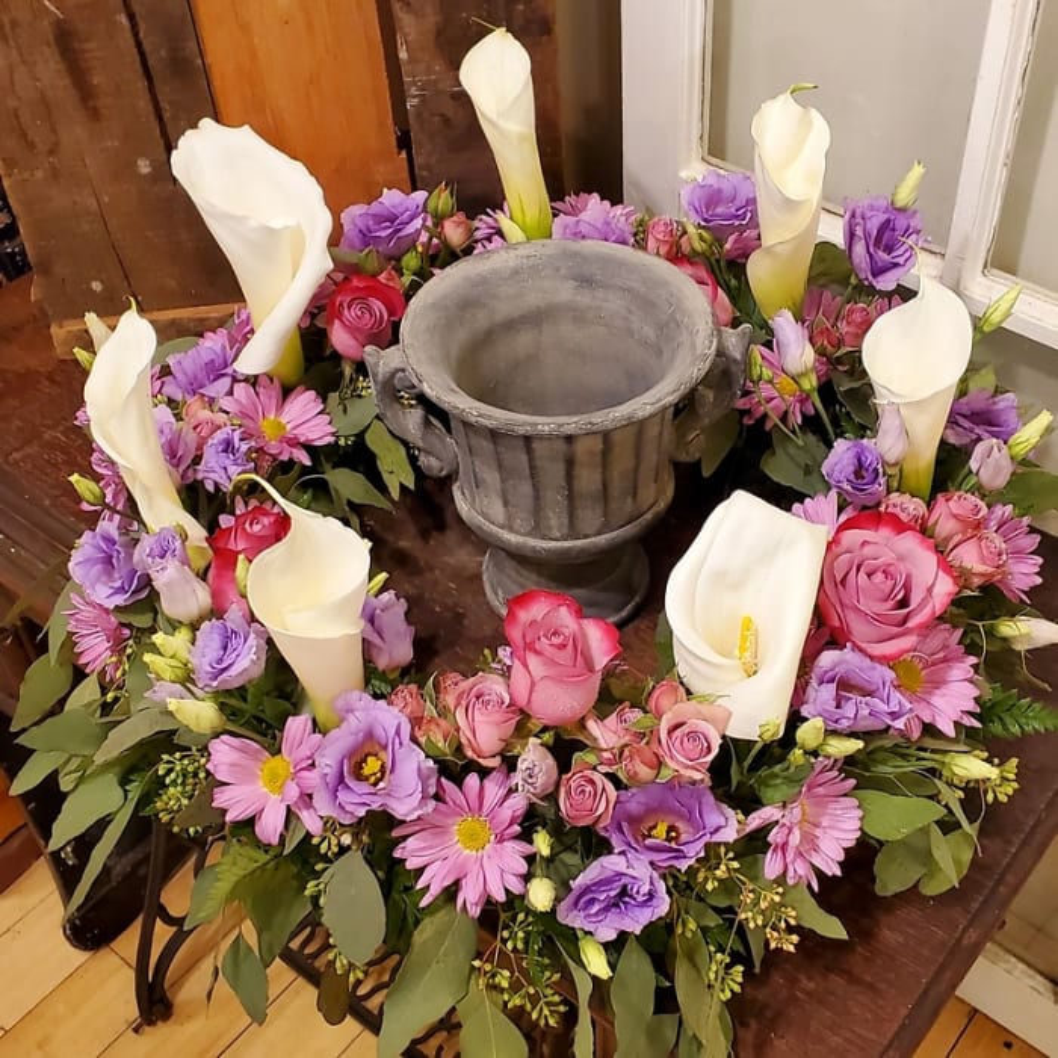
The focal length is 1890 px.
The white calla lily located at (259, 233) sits 39.4 inches from the camera.
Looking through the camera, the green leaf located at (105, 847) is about 38.1 inches away.
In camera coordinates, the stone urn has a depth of 42.3 inches.
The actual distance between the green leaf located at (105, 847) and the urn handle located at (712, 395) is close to 15.4 inches.
